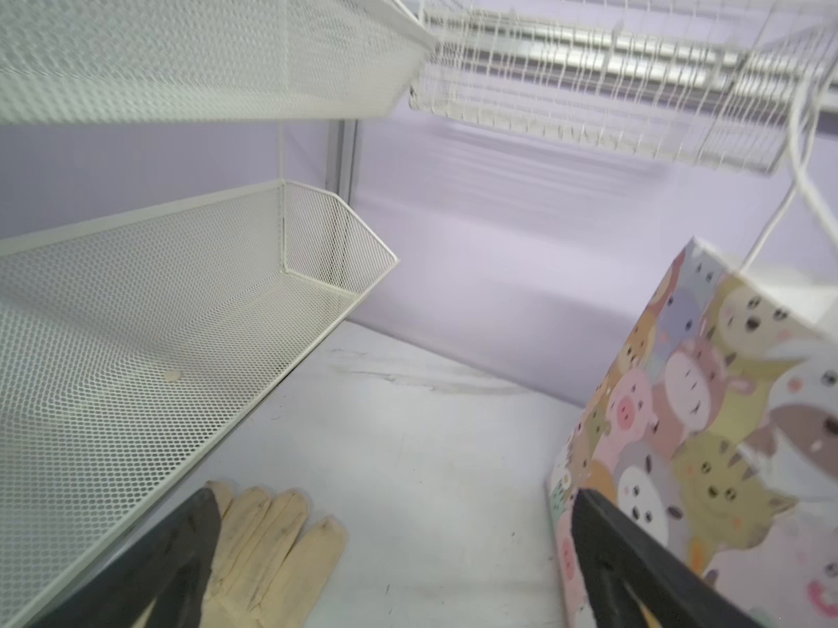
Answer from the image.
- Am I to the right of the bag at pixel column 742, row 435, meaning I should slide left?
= No.
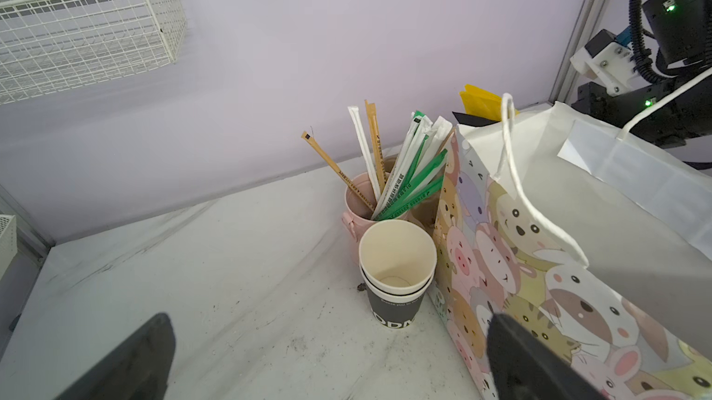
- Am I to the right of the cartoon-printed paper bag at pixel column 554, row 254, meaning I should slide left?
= No.
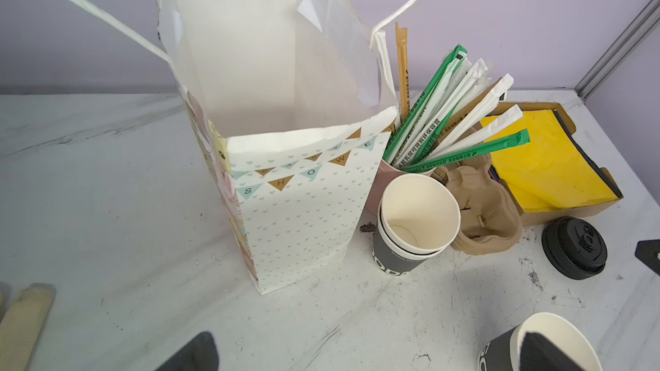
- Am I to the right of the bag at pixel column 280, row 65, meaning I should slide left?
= Yes.
